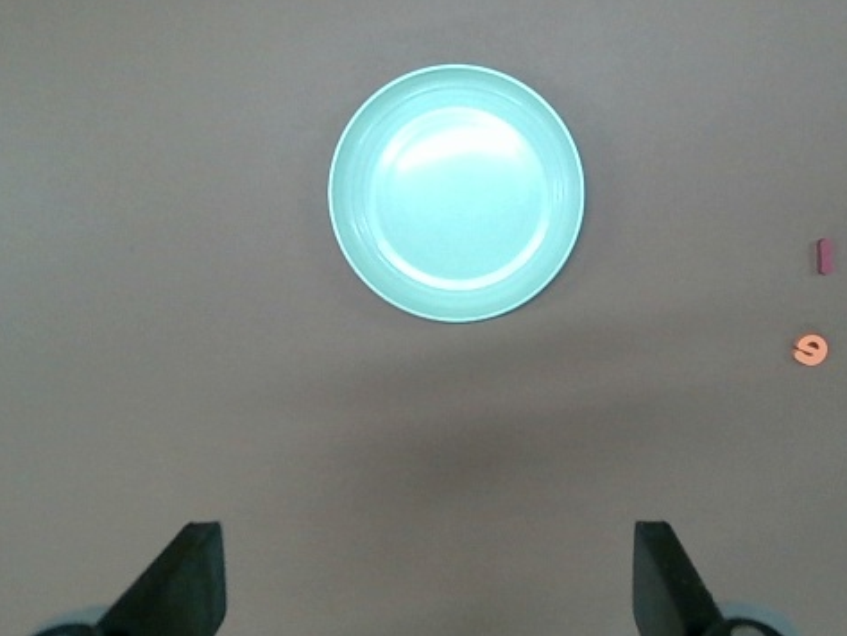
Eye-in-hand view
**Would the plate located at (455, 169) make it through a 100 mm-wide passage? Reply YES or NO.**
NO

